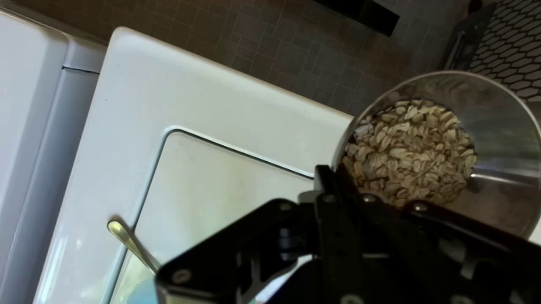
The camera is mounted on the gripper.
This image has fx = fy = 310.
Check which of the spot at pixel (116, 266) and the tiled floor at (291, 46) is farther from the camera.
The more distant is the tiled floor at (291, 46).

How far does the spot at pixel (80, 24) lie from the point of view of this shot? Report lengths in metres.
Around 1.196 m.

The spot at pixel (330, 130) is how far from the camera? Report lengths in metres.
Estimated at 0.343 m.

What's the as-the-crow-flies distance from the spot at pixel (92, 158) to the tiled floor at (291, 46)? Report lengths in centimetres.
That's roughly 98.7 cm.

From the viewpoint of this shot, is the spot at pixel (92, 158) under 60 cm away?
Yes

